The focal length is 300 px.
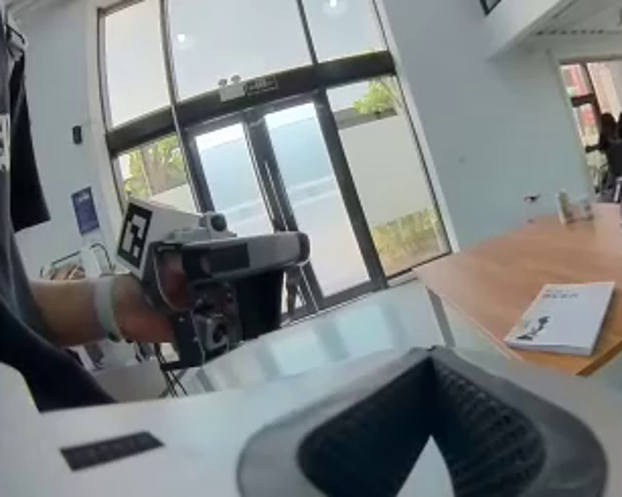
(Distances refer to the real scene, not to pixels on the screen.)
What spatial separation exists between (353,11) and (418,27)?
0.900 meters

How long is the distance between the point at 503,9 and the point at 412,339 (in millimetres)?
3630

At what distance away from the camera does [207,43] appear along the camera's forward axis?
11.158 feet

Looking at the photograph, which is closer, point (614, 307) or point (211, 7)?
point (614, 307)

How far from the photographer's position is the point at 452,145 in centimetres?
309.8

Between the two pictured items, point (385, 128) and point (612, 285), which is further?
point (385, 128)

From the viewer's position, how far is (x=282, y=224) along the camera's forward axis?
141.95 inches

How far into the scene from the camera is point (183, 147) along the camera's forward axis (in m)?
3.512

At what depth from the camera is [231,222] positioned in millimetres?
3637

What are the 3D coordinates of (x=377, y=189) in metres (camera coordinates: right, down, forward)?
(0.761, -0.688, 3.514)

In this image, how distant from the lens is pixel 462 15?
2.852 m

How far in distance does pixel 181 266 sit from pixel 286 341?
10.554 ft

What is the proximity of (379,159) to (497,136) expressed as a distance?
150.1 centimetres

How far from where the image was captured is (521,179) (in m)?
3.070

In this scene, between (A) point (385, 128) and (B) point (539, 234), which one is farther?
(A) point (385, 128)

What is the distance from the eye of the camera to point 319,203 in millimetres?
3567

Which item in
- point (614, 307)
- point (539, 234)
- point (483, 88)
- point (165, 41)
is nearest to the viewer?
point (614, 307)

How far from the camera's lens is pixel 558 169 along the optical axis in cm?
301.3

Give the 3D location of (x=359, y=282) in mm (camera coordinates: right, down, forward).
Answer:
(559, 417, 3672)

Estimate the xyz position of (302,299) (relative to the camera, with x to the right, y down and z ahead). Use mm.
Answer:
(-104, 588, 3710)

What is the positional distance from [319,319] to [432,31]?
3.722 m

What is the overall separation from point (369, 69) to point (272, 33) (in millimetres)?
1292

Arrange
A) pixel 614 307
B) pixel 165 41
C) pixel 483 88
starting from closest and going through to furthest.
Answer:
pixel 614 307, pixel 483 88, pixel 165 41
